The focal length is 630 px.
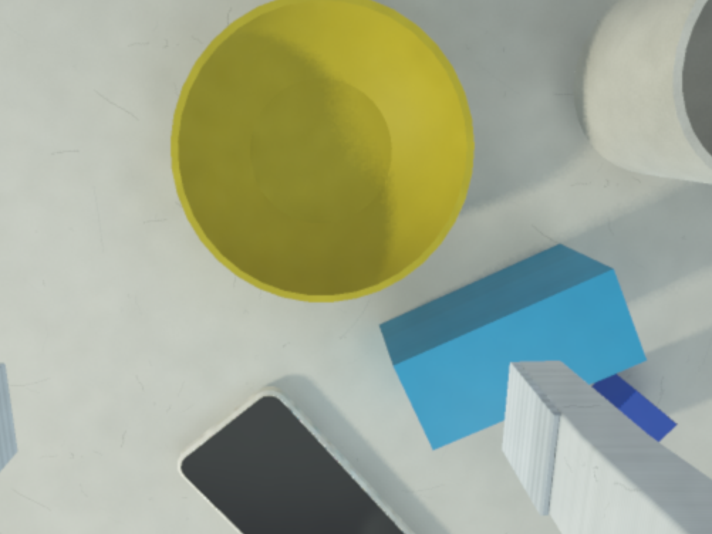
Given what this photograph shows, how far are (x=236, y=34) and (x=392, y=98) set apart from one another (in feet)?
0.236

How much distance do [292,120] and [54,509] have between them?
0.234 meters

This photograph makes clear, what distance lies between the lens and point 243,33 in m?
0.240

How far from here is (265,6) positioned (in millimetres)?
233

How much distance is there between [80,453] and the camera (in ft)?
1.011

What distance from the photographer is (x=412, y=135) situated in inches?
10.83

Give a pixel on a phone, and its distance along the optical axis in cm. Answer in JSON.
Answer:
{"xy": [307, 511], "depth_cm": 31.5}

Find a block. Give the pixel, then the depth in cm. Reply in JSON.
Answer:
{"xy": [503, 327], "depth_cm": 25.1}

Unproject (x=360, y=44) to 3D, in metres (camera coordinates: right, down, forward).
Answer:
(0.001, -0.090, 0.259)

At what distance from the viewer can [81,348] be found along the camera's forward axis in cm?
29.6

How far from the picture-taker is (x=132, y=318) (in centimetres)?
29.5

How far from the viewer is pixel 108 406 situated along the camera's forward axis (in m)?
0.304

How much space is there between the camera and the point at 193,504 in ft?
1.046

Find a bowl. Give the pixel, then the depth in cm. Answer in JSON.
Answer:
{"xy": [321, 146], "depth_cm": 28.0}

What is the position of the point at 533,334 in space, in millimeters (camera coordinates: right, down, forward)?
(70, 27, 253)
